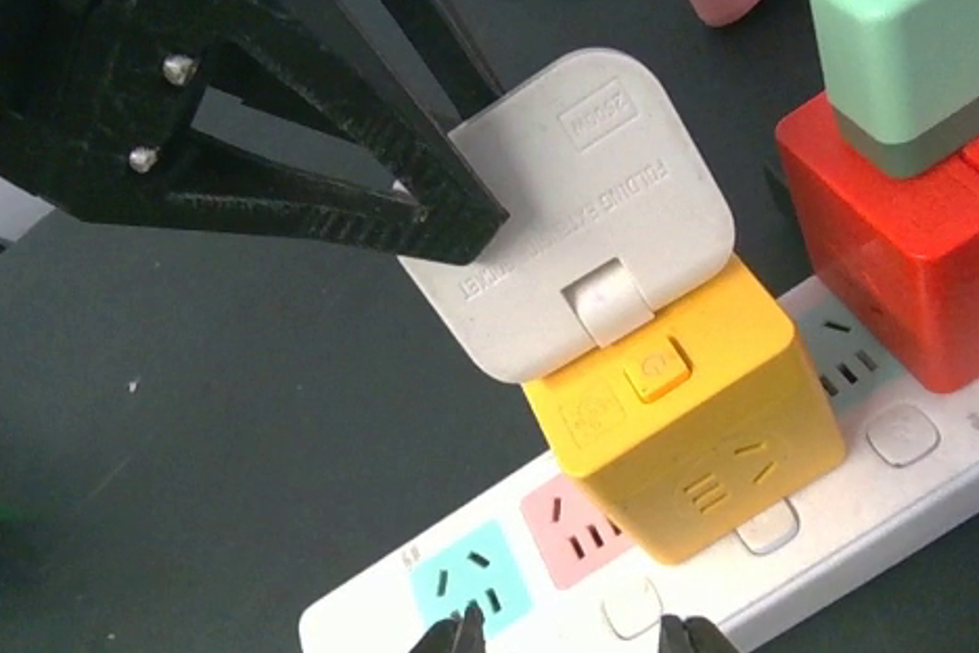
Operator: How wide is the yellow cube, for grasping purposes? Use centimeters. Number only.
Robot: 5.5
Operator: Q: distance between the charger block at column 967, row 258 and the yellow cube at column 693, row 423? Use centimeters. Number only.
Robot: 6.6
